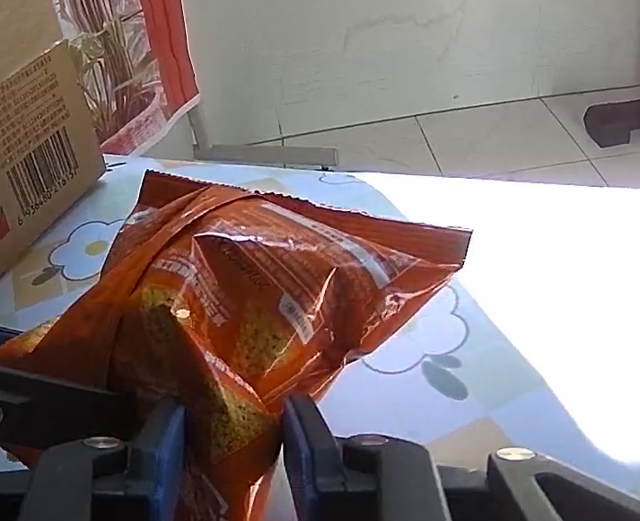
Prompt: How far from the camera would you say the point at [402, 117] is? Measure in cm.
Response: 147.1

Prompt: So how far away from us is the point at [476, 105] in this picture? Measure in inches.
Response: 57.9

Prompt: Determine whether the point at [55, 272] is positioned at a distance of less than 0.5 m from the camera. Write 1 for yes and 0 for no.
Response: 1

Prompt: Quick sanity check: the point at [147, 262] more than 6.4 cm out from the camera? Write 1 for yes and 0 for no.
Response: 1

